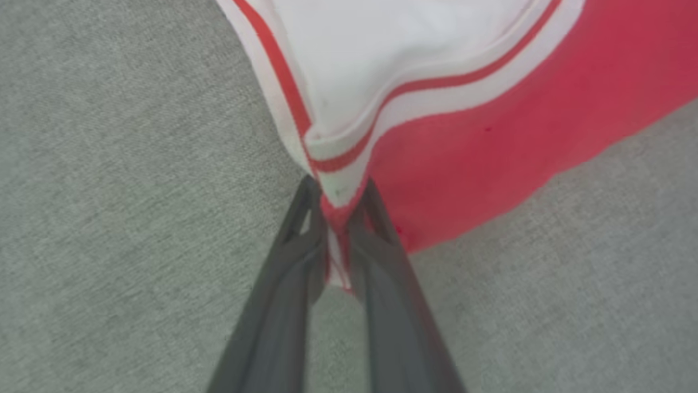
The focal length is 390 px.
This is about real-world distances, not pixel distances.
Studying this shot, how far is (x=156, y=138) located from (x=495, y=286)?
0.425ft

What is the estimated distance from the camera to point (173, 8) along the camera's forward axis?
13.2cm

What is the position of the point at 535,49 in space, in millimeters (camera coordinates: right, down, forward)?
(63, -50, 126)

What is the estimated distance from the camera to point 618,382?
149 mm

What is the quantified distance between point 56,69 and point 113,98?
0.03 m

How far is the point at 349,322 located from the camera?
139 mm

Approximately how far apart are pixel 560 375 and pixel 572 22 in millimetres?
127

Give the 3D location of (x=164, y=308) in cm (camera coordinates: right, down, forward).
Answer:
(-6.3, 3.8, 13.7)

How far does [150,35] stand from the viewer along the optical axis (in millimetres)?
133

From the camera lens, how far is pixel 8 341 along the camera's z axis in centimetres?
13.8

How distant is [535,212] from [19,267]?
0.18 m

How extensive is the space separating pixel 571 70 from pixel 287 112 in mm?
99

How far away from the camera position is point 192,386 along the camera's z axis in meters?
0.14

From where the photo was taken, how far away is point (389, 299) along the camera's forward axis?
70 millimetres

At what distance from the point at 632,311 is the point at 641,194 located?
44 millimetres

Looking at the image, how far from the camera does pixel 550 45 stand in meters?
0.13

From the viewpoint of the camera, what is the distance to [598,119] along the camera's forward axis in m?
0.13

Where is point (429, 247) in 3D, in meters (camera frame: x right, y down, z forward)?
(0.028, 0.018, 0.138)
